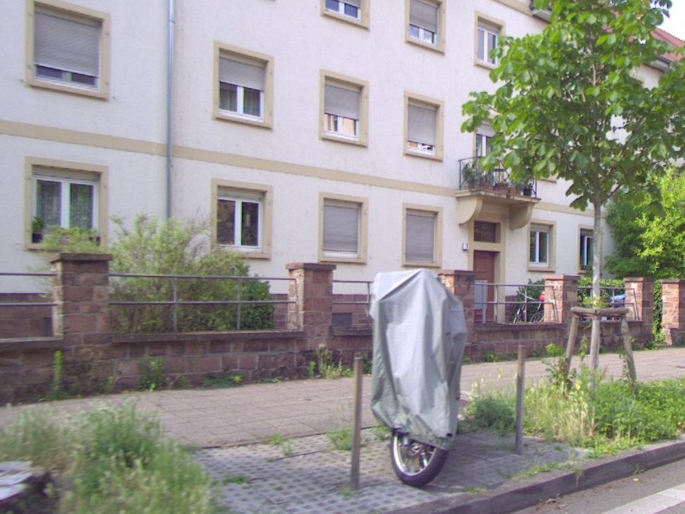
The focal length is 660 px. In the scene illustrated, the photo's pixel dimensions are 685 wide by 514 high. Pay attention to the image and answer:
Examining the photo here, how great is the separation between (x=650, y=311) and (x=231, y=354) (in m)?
10.2

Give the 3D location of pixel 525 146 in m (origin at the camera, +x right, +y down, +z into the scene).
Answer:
(1.94, -1.13, 6.89)

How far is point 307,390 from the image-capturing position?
834 centimetres

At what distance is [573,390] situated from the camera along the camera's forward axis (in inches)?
311

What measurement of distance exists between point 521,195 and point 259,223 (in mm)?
8214

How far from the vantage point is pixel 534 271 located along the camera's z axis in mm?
21284

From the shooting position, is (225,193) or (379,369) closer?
(379,369)

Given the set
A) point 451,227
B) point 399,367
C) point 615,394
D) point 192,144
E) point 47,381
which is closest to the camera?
point 399,367

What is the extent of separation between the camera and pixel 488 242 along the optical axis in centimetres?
2009

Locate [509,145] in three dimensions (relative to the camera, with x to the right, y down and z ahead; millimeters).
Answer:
(1794, -1156, 6984)

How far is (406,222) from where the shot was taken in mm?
18302

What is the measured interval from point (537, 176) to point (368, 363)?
14.8ft

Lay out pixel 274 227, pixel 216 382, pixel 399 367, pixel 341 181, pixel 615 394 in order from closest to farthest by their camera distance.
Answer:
pixel 399 367 < pixel 615 394 < pixel 216 382 < pixel 274 227 < pixel 341 181

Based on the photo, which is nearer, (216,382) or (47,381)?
(47,381)

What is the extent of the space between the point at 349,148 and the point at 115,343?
10.3 meters

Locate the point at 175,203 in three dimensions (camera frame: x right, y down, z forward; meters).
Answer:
(-3.53, -1.10, 14.82)

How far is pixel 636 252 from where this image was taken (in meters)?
22.0

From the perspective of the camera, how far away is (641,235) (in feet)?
70.0

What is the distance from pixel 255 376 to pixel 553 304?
6.75 meters

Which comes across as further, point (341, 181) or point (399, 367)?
point (341, 181)

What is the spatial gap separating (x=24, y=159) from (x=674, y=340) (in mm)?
14692

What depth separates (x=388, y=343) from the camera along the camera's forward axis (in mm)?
5020

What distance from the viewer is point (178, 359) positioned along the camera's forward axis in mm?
8532
